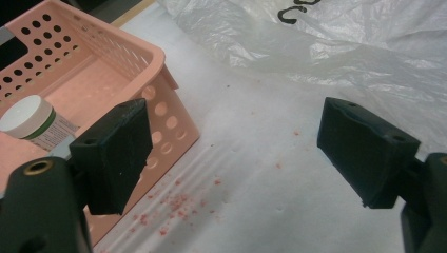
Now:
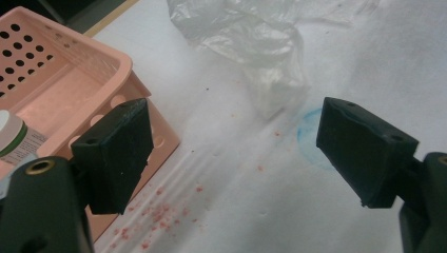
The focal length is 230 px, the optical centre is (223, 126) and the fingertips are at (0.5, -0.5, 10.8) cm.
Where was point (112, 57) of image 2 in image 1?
[144, 49]
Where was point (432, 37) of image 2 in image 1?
out of view
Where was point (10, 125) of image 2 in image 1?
[41, 109]
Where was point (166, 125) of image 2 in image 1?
[187, 119]
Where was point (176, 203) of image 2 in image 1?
[194, 194]
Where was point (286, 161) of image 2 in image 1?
[304, 160]
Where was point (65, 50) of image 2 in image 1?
[91, 40]
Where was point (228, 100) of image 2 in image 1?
[248, 98]
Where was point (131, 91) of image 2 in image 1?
[161, 83]
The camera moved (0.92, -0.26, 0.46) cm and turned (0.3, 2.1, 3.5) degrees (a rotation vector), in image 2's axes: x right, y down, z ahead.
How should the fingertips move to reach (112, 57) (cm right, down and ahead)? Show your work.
Same point in image 1: (144, 49)
Lens distortion: small
With the camera's turn undone = (144, 49) rotated by (-0.3, -2.1, -3.5) degrees = (130, 55)
Parallax in x = 130 - 112 = 18 px
Pixels from centre = 130 - 223 = -93 px
Depth = (focal length · move right - pixels from centre · move ahead) / parallax = (230 · 0.92 - (-93) · 0.46) / 18 = (211.6 - (-42.78)) / 18 = 254.38 / 18 = 14.1 cm
Right of the camera ≈ -7.0 cm
Down from the camera ≈ -4.3 cm
From the fingertips = (right, down, depth) - fingertips = (-7.0, -4.3, 14.1) - (0.5, -0.5, 10.8) = (-7.5, -3.8, 3.3) cm
Between the fingers? no
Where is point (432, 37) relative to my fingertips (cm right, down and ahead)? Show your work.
Same point in image 1: out of view, so can't triangulate
Depth by eye ≈ 17.3 cm
Right of the camera ≈ 15.9 cm
Down from the camera ≈ -6.8 cm
From the fingertips = (right, down, depth) - fingertips = (15.9, -6.8, 17.3) - (0.5, -0.5, 10.8) = (15.4, -6.3, 6.5) cm
Between the fingers? no
